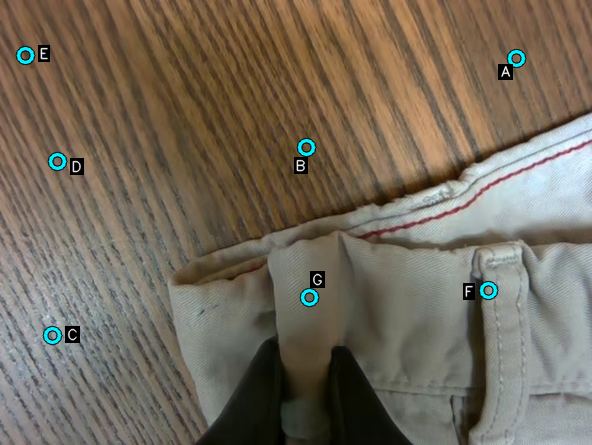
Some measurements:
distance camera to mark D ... 3.9 in
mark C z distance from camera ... 4.0 in
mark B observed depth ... 4.0 in
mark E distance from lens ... 3.8 in
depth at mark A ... 4.0 in
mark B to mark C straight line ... 3.1 in
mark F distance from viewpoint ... 4.0 in
